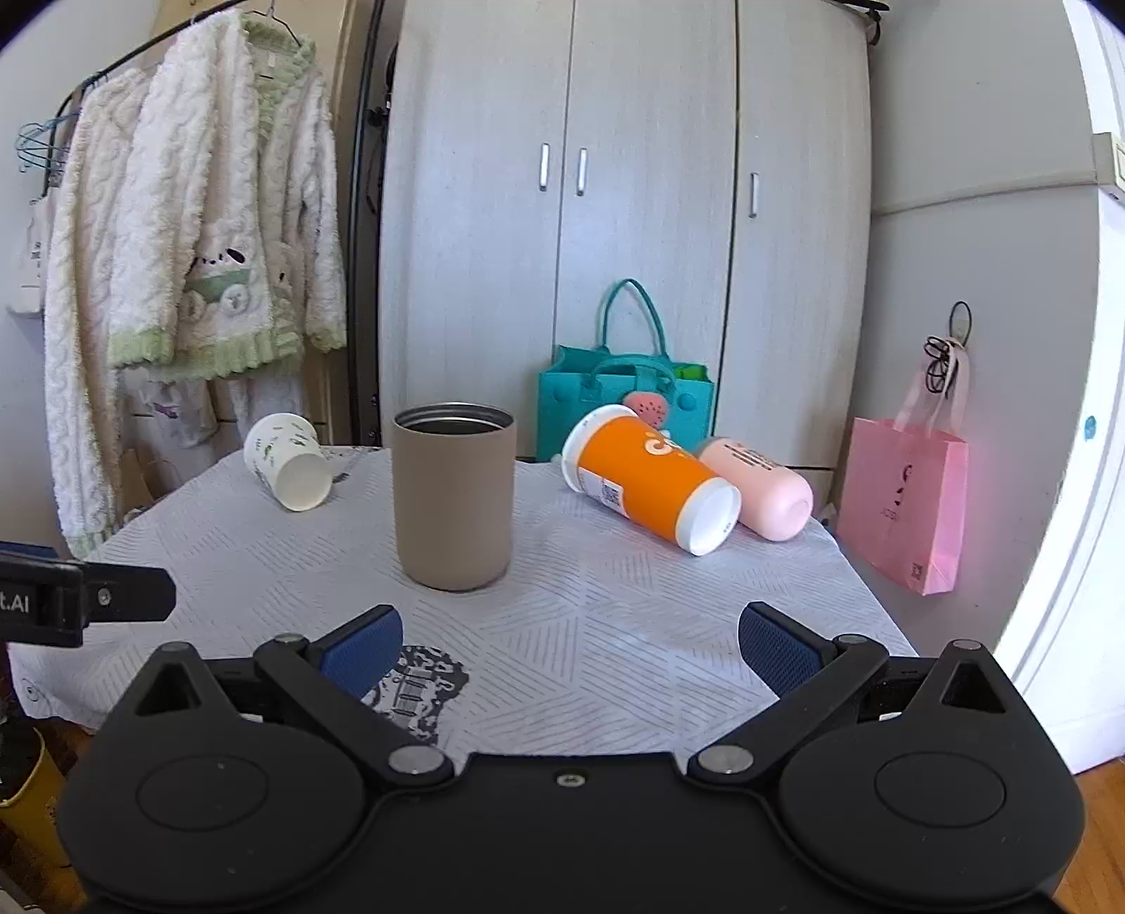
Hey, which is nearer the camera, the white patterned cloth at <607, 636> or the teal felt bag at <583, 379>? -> The white patterned cloth
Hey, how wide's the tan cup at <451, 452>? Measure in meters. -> 0.071m
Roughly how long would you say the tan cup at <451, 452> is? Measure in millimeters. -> 117mm
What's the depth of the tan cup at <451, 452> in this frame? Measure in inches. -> 10.9in
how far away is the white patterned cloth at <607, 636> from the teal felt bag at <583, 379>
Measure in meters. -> 0.611m
